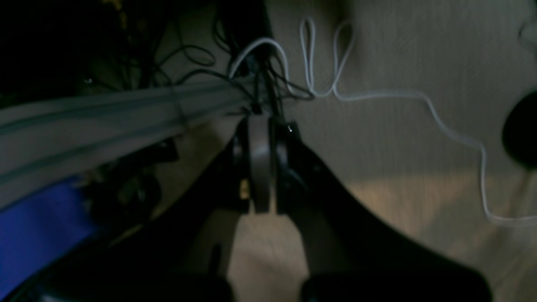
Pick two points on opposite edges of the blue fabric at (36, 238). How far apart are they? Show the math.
Actual size ≈ 4.1 cm
Opposite edges: (12, 205), (52, 261)
Size in the image = √((52 − 12)² + (261 − 205)²) = 69 px
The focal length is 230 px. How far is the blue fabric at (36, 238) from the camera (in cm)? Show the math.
Depth = focal length × actual size ÷ size in the image = 230 × 4.1 ÷ 69 = 13.7 cm
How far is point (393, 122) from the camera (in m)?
0.394
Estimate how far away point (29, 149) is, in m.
0.153
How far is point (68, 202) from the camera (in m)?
0.151
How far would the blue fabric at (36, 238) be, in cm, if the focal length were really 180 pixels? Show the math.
Depth = focal length × actual size ÷ size in the image = 180 × 4.1 ÷ 69 = 10.7 cm
